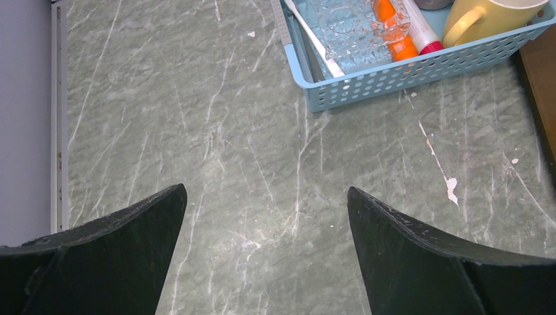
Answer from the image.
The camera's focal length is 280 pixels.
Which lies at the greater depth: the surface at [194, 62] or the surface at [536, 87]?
surface at [194, 62]
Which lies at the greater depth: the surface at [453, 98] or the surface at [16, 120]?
surface at [16, 120]
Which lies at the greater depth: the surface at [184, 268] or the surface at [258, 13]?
surface at [258, 13]
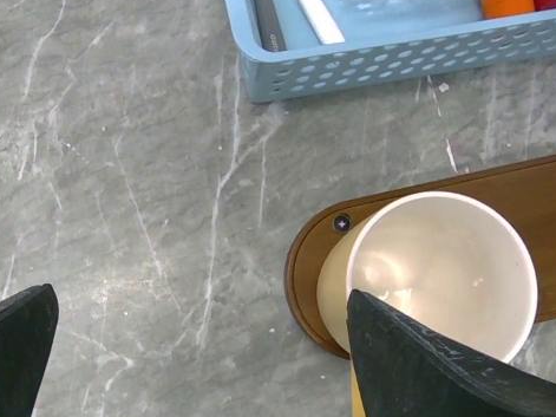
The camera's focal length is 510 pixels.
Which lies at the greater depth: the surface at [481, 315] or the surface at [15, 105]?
surface at [15, 105]
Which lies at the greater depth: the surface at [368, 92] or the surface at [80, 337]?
surface at [368, 92]
